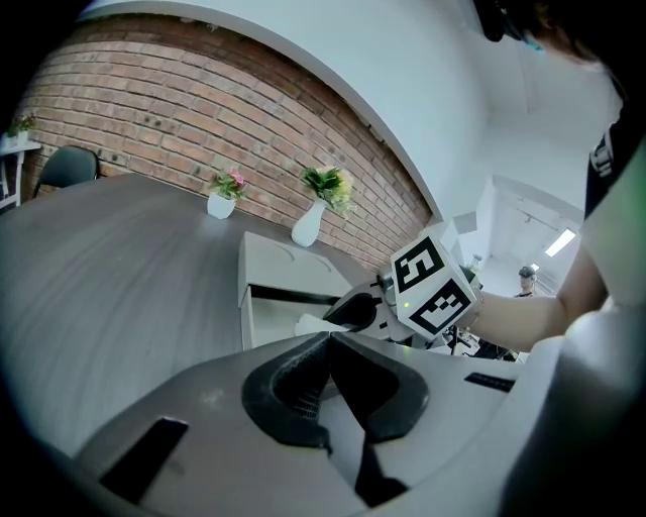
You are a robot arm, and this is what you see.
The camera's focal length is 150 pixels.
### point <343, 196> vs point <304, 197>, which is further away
Point <304, 197>.

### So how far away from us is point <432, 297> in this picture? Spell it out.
Twelve centimetres.

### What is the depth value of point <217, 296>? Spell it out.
Nineteen centimetres.

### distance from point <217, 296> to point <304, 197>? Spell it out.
Sixty-two centimetres.

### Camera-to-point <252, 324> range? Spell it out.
Fourteen centimetres.

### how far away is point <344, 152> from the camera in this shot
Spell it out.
Sixty-six centimetres.

